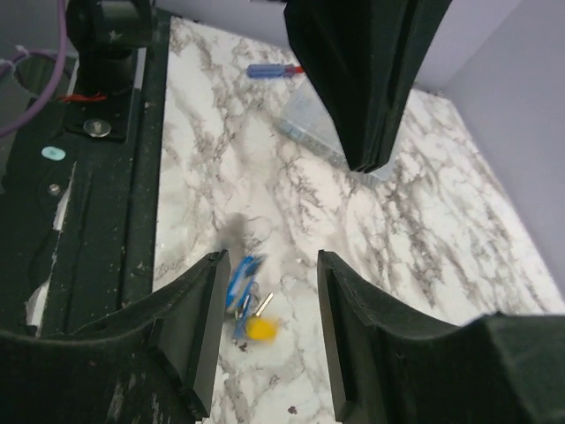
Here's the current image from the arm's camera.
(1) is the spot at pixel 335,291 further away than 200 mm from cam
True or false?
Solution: false
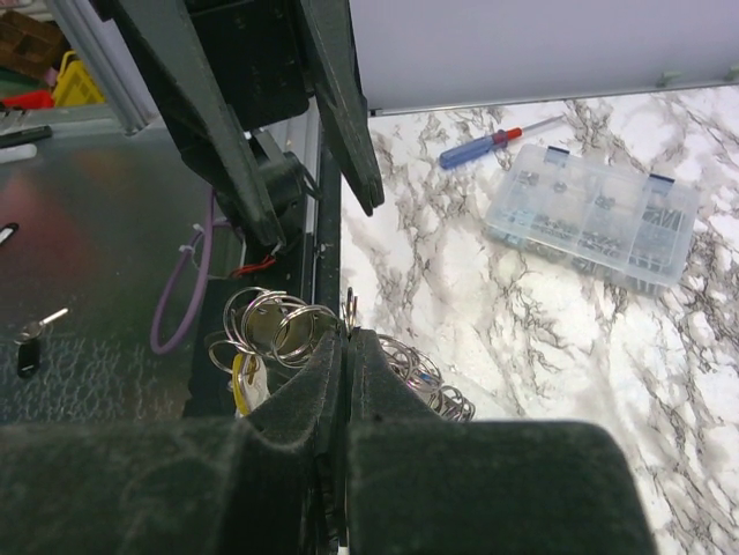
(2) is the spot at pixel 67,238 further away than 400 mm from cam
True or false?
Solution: true
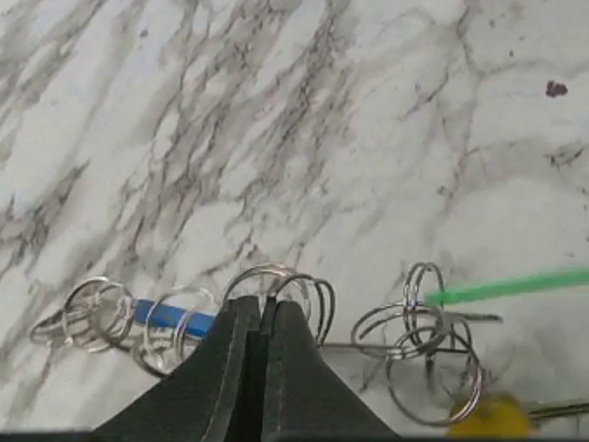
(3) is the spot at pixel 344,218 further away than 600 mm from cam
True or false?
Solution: false
